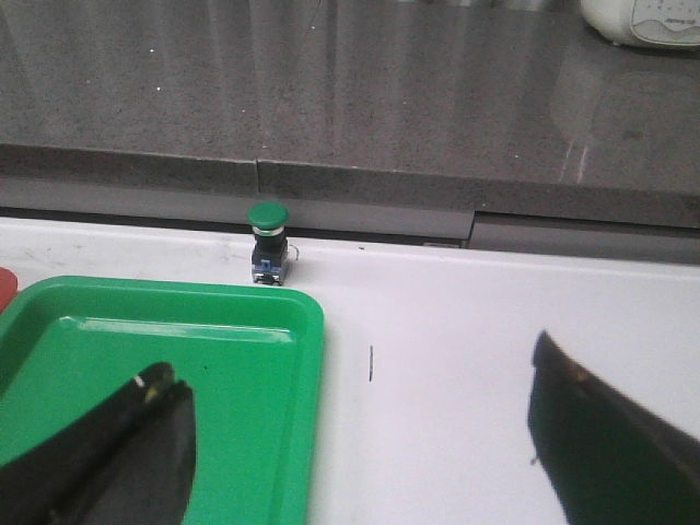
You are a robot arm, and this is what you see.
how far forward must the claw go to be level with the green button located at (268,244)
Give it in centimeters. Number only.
37.1

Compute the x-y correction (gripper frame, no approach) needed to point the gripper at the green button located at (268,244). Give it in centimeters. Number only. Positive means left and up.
(7.8, -10.0)

